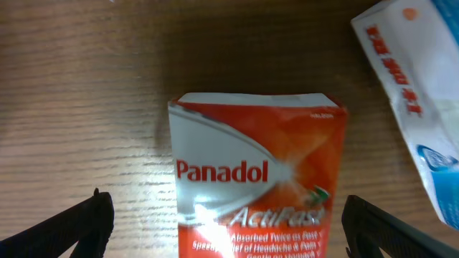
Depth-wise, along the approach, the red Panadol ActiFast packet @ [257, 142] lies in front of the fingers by 0.3in.
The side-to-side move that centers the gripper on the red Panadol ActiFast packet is 0.5in right.
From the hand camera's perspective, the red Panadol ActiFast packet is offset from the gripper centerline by 1.1in up.
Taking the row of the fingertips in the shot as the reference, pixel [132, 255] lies below it.
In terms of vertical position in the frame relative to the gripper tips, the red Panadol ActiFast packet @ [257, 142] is further up.
